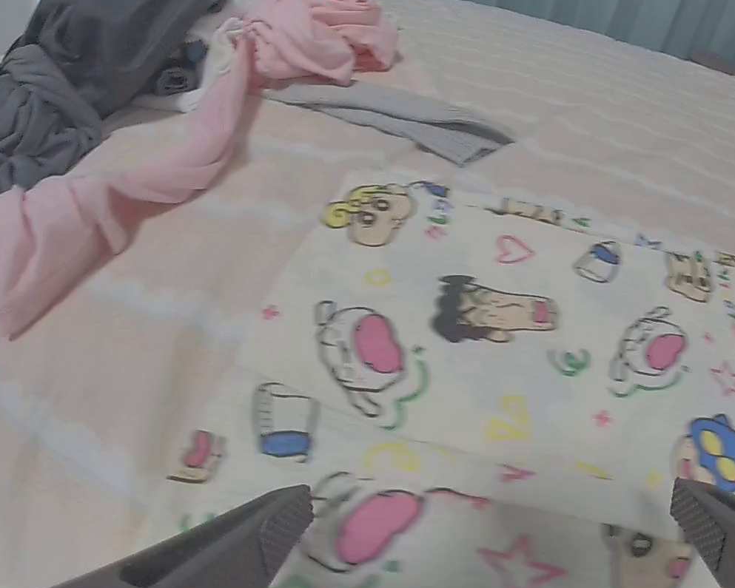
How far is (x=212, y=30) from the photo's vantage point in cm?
32.7

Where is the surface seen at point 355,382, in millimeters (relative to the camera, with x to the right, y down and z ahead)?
(-6, 36, 158)

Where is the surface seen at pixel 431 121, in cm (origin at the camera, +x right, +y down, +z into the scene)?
(4.7, -14.4, 30.3)

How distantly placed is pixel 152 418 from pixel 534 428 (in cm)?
15.7

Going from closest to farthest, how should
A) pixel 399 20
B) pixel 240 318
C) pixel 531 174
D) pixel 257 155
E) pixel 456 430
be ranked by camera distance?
pixel 456 430 < pixel 240 318 < pixel 531 174 < pixel 257 155 < pixel 399 20

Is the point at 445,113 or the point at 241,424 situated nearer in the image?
the point at 241,424

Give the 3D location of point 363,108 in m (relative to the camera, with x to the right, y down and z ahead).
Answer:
(-0.010, -0.160, 0.322)

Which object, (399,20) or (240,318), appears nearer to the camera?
(240,318)

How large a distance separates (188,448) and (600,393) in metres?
0.17

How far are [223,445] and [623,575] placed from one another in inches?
5.71

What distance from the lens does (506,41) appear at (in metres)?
0.57

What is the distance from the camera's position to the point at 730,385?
5.32 inches

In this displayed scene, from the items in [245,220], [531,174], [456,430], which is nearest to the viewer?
[456,430]

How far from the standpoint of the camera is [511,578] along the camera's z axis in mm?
87

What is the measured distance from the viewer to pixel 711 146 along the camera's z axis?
34.3 centimetres

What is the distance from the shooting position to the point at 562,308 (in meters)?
0.17

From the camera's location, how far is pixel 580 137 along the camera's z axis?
0.32 m

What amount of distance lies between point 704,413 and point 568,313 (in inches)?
3.34

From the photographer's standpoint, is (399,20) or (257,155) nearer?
(257,155)

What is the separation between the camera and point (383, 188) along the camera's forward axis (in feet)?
0.74

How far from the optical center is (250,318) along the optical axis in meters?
0.18

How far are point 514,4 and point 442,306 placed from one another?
4.472 feet

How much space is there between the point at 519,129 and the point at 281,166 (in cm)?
21.1
